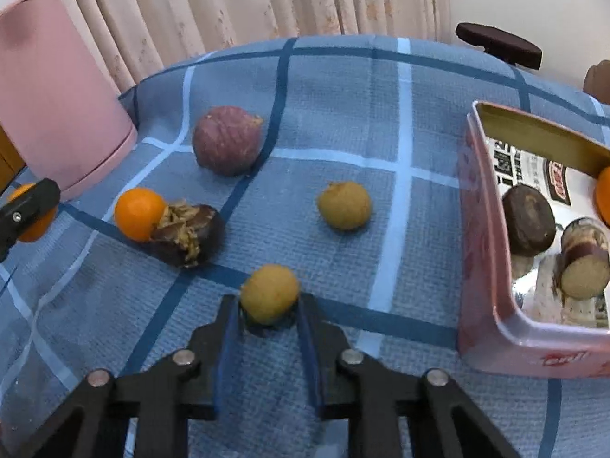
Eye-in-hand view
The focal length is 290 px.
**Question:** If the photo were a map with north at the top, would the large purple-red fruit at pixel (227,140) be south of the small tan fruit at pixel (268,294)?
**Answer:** no

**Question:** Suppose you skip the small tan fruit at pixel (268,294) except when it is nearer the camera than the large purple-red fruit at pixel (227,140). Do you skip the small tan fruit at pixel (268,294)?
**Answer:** no

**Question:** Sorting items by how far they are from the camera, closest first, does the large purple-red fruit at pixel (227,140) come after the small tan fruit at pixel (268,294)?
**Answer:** yes

